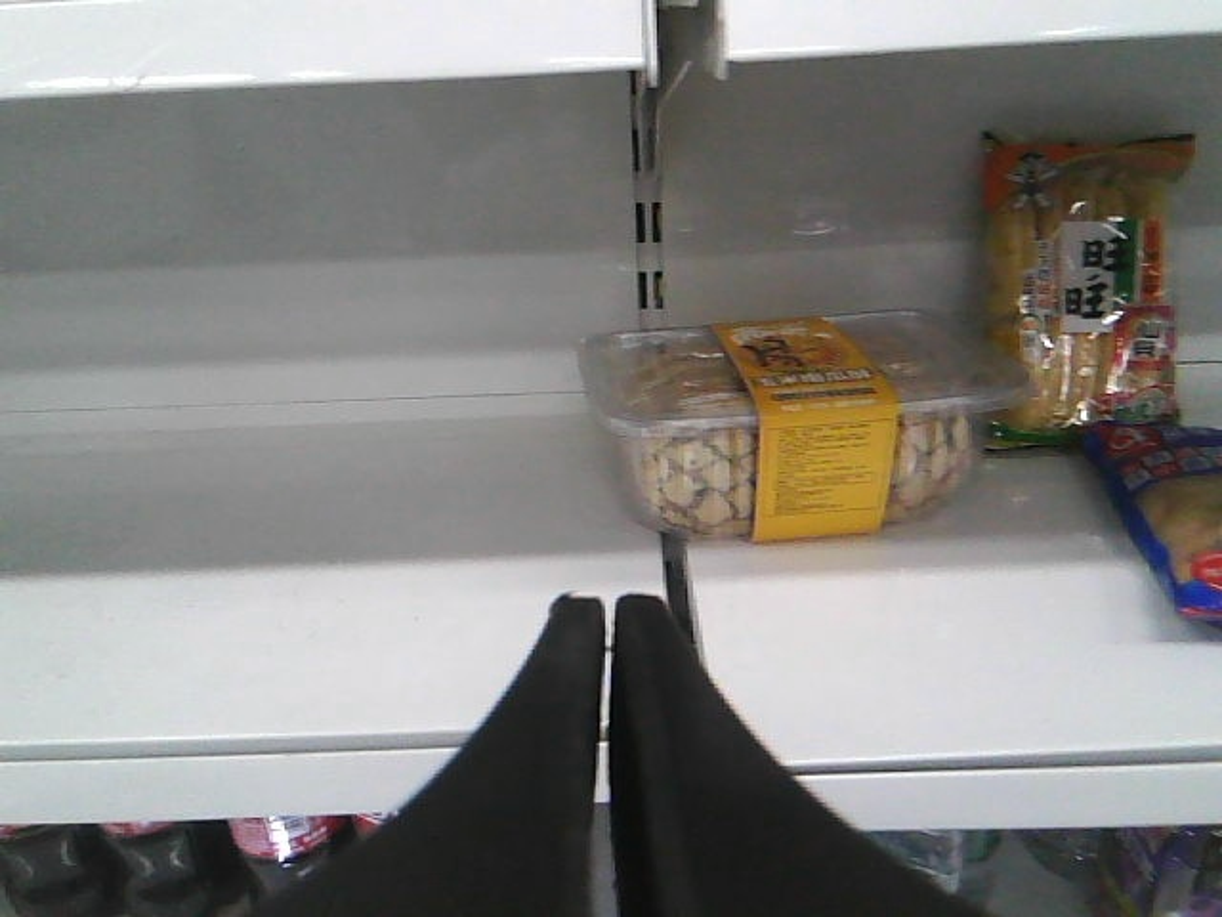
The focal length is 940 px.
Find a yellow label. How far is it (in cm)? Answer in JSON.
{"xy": [825, 402], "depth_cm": 49.4}
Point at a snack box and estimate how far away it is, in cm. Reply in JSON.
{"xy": [694, 486], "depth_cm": 52.0}
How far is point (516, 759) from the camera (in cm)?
7.9
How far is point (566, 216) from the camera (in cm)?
66.5
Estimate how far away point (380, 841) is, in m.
0.066
